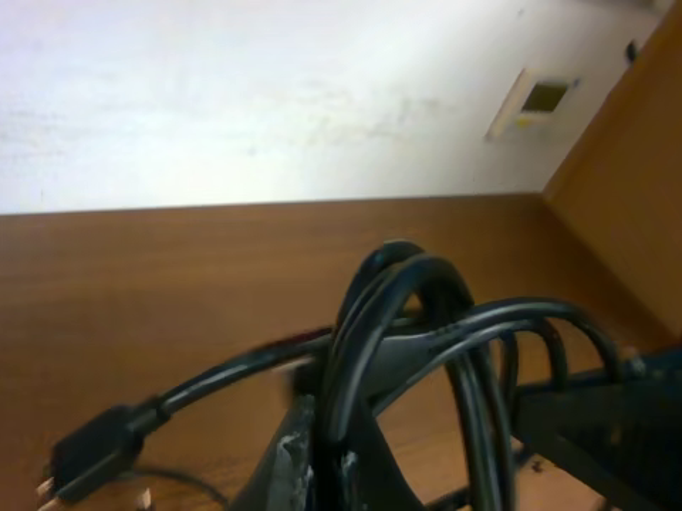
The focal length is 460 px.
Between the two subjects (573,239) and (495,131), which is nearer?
(495,131)

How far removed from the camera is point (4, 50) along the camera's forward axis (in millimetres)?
458

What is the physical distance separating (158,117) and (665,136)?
2.651 feet

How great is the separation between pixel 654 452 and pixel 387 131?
0.626m

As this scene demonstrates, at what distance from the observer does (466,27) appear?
2.082 ft

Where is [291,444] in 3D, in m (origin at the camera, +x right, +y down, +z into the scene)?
(-0.008, 0.029, 0.071)

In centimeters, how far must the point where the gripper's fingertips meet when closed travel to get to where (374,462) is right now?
3.0

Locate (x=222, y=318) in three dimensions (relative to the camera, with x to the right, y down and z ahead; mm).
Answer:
(-146, 77, 566)

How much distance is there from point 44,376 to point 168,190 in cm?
29.2

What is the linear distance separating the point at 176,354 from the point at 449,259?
0.450 metres

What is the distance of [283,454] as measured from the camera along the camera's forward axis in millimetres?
68

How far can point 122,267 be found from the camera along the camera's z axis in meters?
0.579

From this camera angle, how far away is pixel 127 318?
1.744ft

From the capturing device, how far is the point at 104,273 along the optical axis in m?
0.565

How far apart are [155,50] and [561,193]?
82.1cm

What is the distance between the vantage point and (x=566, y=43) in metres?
0.720

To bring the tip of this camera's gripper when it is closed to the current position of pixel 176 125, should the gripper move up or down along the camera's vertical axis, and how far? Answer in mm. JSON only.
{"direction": "up", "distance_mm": 199}

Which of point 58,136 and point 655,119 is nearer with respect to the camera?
point 58,136

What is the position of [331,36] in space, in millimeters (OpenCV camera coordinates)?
(-12, -273, 572)

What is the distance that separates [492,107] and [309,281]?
0.424 meters

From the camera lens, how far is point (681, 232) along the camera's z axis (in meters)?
0.766

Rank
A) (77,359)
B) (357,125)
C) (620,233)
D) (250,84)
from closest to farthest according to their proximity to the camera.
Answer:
(77,359), (250,84), (357,125), (620,233)

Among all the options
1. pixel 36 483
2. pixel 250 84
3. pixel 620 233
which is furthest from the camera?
pixel 620 233

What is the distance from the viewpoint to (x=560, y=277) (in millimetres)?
809

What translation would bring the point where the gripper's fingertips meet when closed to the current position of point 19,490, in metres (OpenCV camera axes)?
(-0.275, 0.168, 0.295)

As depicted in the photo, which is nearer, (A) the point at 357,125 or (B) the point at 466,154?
(A) the point at 357,125

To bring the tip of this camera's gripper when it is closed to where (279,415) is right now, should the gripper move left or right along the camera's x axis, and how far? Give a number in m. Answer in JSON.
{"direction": "left", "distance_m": 0.066}
